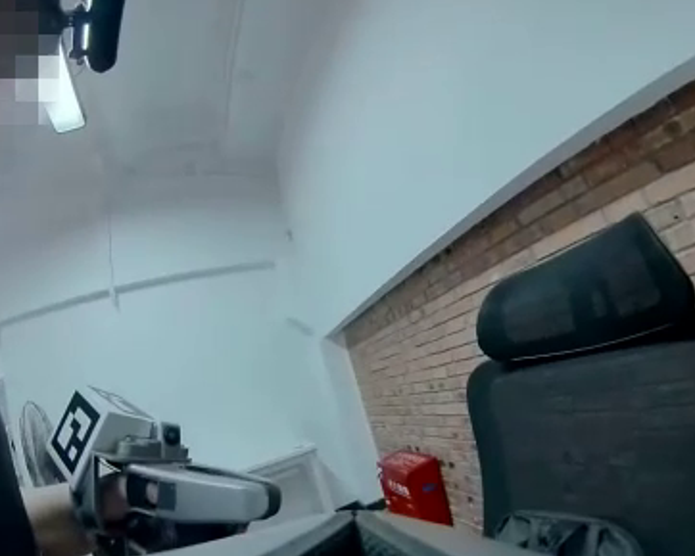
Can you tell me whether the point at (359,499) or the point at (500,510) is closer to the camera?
the point at (500,510)
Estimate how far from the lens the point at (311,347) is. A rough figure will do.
about 81 in
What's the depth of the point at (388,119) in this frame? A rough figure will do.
about 45 in
